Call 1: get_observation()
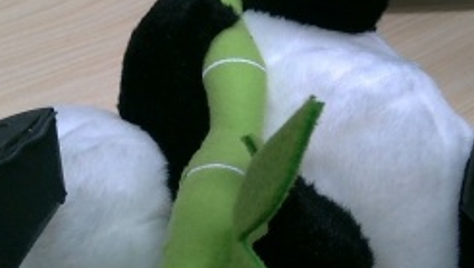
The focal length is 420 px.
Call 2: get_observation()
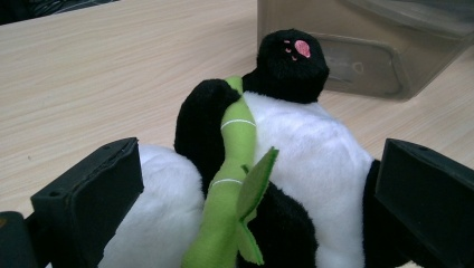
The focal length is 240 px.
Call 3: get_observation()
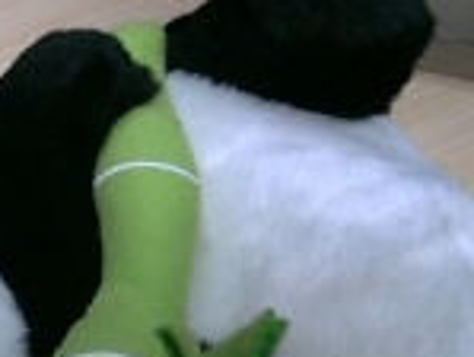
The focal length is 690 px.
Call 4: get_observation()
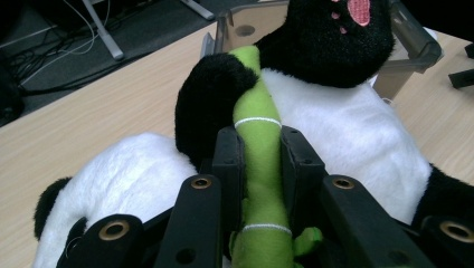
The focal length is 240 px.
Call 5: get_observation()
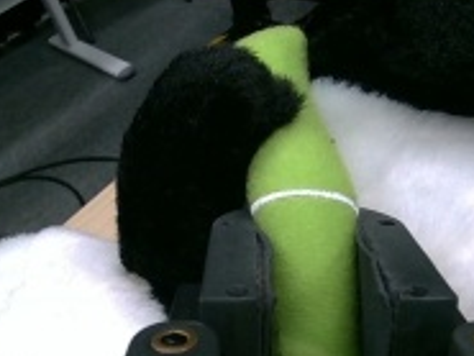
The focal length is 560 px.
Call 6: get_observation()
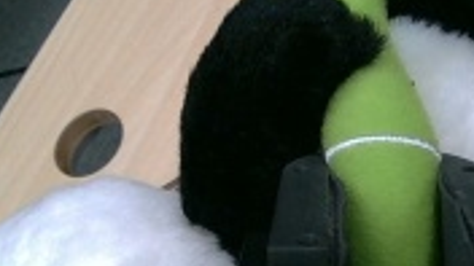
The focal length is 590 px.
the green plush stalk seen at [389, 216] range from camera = 3 inches
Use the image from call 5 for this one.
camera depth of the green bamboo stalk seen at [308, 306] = 3 inches
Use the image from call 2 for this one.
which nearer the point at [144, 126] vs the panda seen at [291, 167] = the panda seen at [291, 167]
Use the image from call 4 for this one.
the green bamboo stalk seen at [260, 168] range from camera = 3 inches
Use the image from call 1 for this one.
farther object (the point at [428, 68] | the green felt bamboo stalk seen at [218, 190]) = the point at [428, 68]
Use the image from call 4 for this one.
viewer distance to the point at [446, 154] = 12 inches
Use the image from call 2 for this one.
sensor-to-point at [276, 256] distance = 4 inches
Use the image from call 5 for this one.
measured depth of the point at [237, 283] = 3 inches
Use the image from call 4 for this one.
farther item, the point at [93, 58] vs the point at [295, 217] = the point at [93, 58]
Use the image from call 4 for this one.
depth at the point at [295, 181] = 3 inches
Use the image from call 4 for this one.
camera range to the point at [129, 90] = 18 inches
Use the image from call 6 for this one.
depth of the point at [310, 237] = 3 inches
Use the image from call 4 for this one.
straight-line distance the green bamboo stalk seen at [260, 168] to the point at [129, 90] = 17 inches
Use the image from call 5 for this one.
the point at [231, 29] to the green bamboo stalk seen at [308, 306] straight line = 79 inches
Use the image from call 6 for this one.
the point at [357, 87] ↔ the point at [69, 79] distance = 14 inches
